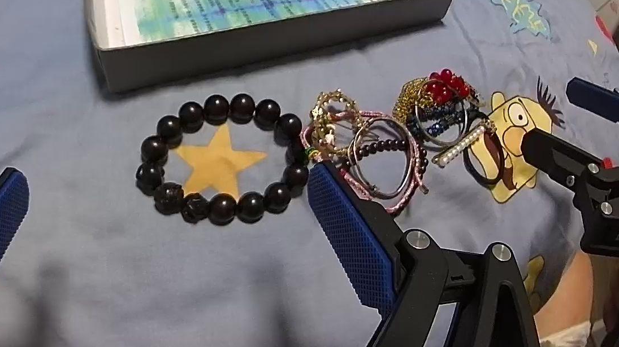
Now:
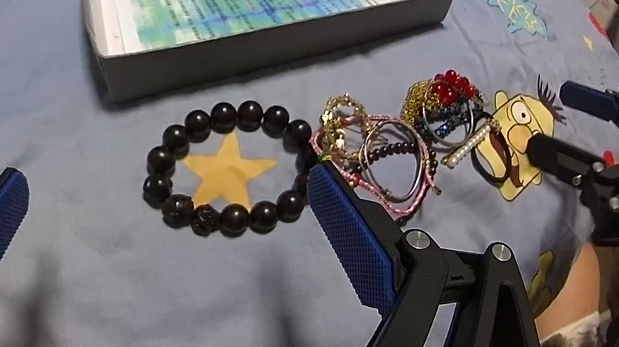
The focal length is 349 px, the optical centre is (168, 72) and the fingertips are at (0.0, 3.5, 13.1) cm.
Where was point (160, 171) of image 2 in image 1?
[152, 160]
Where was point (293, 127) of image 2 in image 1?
[284, 120]
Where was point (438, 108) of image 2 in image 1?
[431, 107]
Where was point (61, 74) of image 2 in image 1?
[63, 65]
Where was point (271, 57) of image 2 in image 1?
[267, 51]
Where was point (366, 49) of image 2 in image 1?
[363, 45]
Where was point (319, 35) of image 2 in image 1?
[316, 30]
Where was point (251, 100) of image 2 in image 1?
[243, 93]
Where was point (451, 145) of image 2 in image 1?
[443, 145]
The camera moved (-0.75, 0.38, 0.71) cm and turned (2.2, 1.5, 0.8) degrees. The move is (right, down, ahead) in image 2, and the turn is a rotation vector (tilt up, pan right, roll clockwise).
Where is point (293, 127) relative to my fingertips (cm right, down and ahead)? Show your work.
Same point in image 1: (284, 120)
Lens distortion: small
Corrected for the turn = (284, 120) rotated by (-2.2, -1.5, -0.8) degrees = (275, 132)
Parallax in x = 275 - 293 = -18 px
Pixels from centre = 275 - 168 = 107 px
Depth = (focal length * move right - pixels from centre * move ahead) / parallax = (349 * (-0.75) - 107 * 0.71) / (-18) = (-261.75 - 75.97) / (-18) = -337.72 / (-18) = 18.8 cm
Right of the camera ~ 7.1 cm
Down from the camera ~ 3.1 cm
Offset = (right, down, depth) - fingertips = (7.1, 3.1, 18.8) - (0.0, 3.5, 13.1) = (7.1, -0.4, 5.7) cm
Would closing now pinch that exact spot? no
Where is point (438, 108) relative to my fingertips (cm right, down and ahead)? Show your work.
Same point in image 1: (431, 107)
Lens distortion: too large to triangulate
Depth ~ 17.7 cm
Right of the camera ~ 17.6 cm
Down from the camera ~ 2.4 cm
Offset = (right, down, depth) - fingertips = (17.6, 2.4, 17.7) - (0.0, 3.5, 13.1) = (17.6, -1.1, 4.6) cm
Would closing now pinch that exact spot? no
